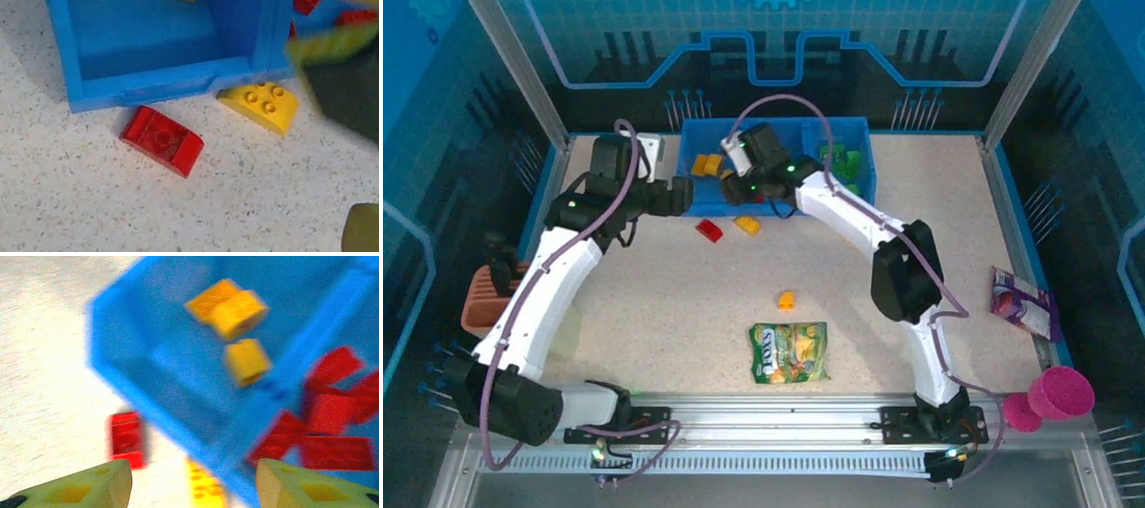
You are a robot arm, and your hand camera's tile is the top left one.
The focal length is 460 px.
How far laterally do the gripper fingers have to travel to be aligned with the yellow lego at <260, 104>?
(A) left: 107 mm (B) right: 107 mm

(B) right: 107 mm

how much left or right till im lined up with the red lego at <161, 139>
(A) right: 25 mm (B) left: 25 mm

(A) right: 25 mm

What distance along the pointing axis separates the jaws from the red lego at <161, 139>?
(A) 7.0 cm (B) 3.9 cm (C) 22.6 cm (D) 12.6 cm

(C) 22.6 cm

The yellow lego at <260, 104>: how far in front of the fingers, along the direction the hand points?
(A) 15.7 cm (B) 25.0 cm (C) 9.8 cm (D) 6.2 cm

(B) 25.0 cm

